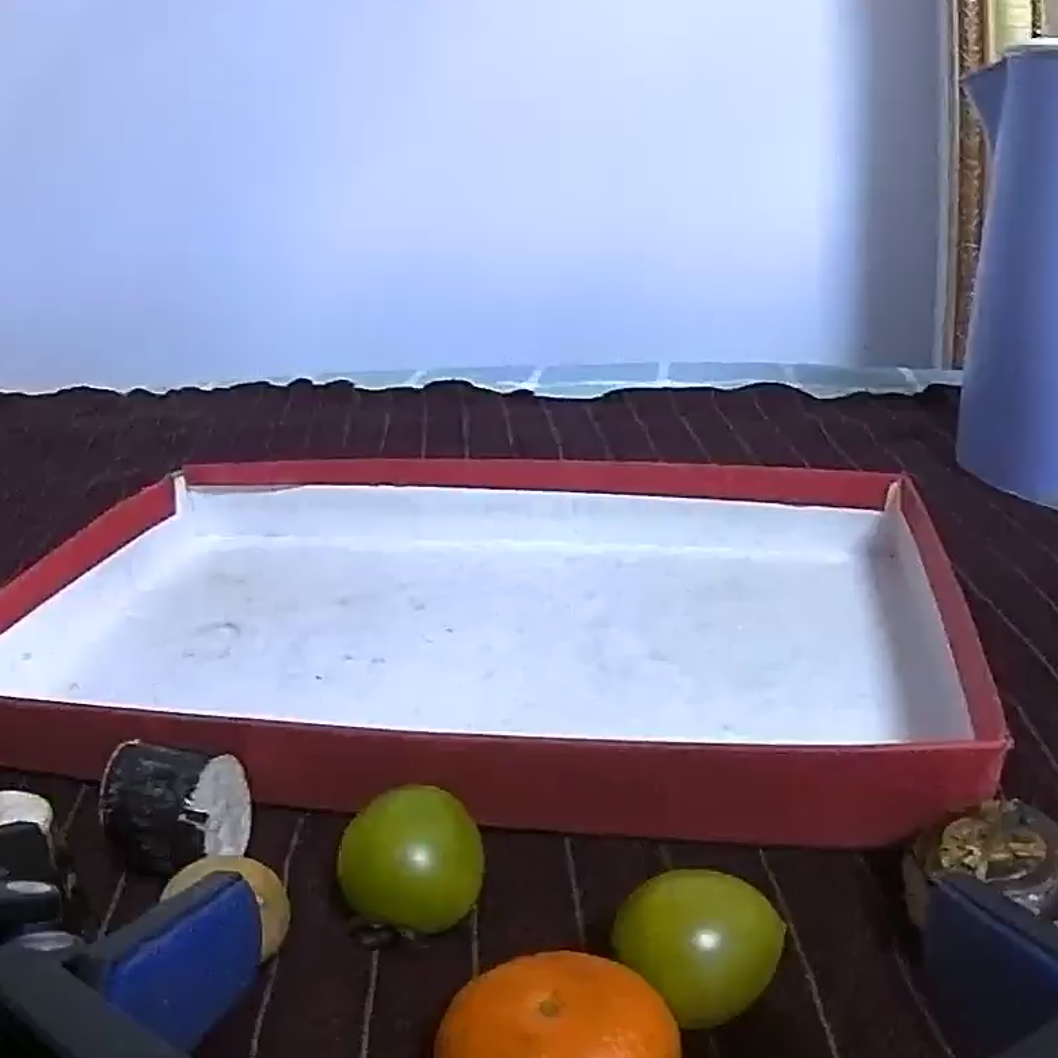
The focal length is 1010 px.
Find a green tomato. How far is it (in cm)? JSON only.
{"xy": [695, 933], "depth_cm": 19.0}
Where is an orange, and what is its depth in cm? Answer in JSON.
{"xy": [559, 1055], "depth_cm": 16.2}
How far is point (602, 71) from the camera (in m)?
0.835
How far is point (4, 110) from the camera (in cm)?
94.5
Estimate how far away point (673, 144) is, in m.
0.856
